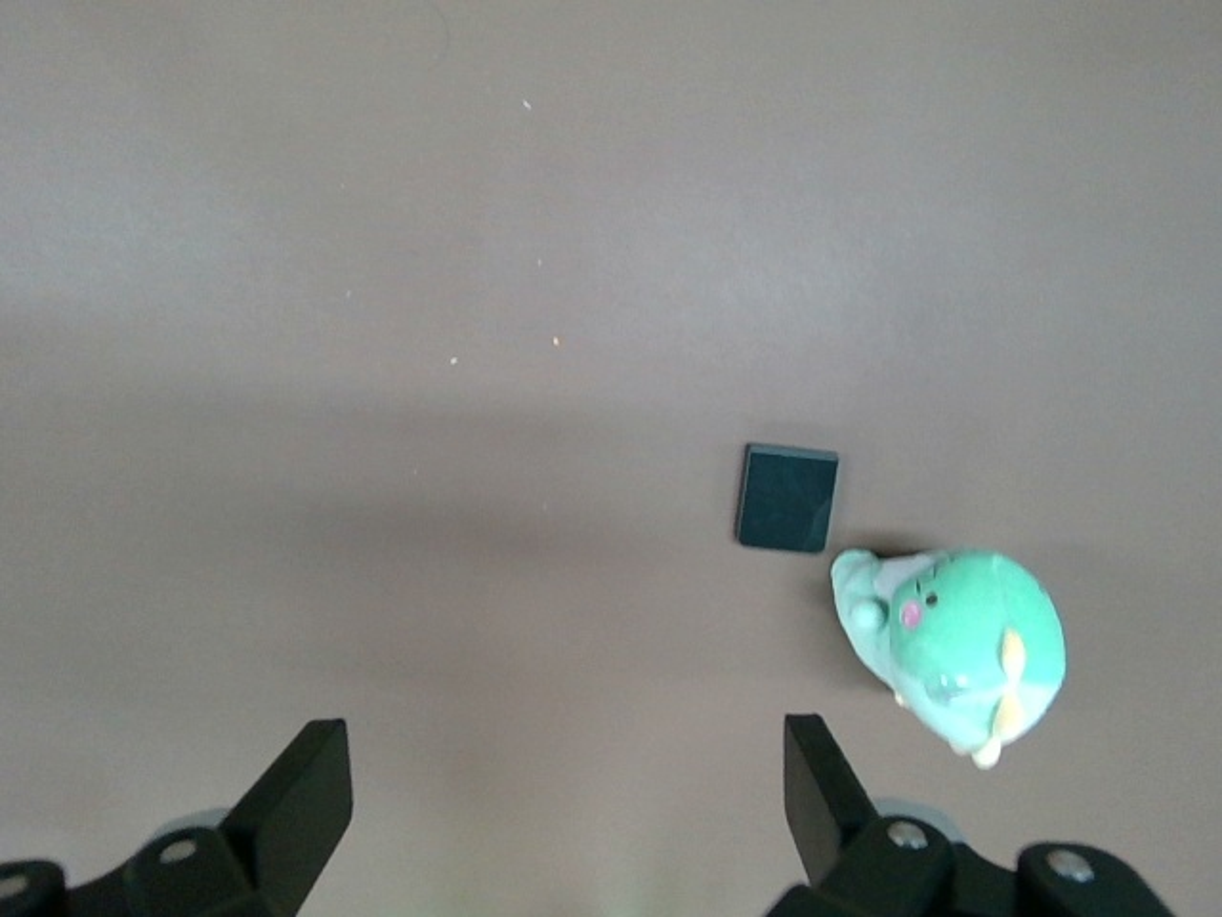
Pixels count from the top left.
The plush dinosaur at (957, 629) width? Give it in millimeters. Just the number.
144

